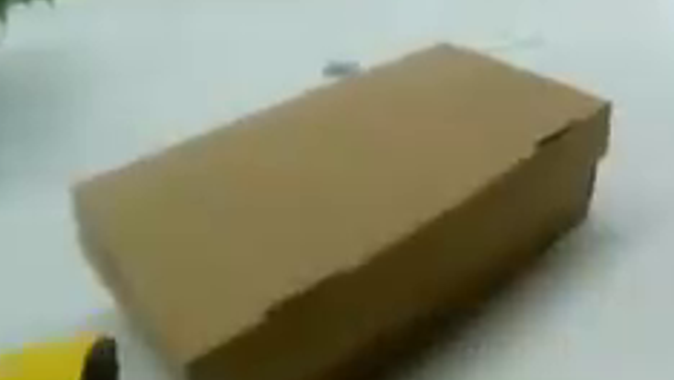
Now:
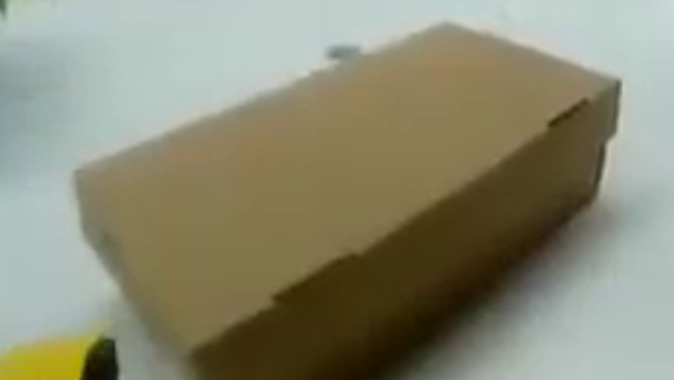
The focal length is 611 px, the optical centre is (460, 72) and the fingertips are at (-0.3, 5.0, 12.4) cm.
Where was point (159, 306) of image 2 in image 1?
[155, 319]
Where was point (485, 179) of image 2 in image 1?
[474, 199]
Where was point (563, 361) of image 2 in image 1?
[554, 374]
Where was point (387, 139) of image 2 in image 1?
[380, 158]
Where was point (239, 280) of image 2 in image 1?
[233, 293]
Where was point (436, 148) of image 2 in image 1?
[427, 167]
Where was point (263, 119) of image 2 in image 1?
[260, 134]
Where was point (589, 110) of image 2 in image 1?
[579, 131]
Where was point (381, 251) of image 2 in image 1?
[373, 268]
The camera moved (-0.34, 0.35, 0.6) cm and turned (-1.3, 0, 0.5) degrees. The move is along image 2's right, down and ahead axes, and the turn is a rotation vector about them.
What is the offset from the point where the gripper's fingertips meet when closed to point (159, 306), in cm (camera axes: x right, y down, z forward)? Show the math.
Same point in image 1: (155, 319)
Lens distortion: too large to triangulate
Estimated depth ≈ 20.6 cm
Right of the camera ≈ -11.8 cm
Down from the camera ≈ 9.2 cm
Offset = (right, down, depth) − fingertips = (-11.8, 9.2, 20.6) − (-0.3, 5.0, 12.4) = (-11.5, 4.2, 8.2) cm
Between the fingers? no
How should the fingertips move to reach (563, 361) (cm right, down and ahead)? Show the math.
Same point in image 1: (554, 374)
Lens distortion: too large to triangulate
Estimated depth ≈ 29.1 cm
Right of the camera ≈ 5.4 cm
Down from the camera ≈ 15.1 cm
Offset = (right, down, depth) − fingertips = (5.4, 15.1, 29.1) − (-0.3, 5.0, 12.4) = (5.7, 10.1, 16.7) cm
Between the fingers? no
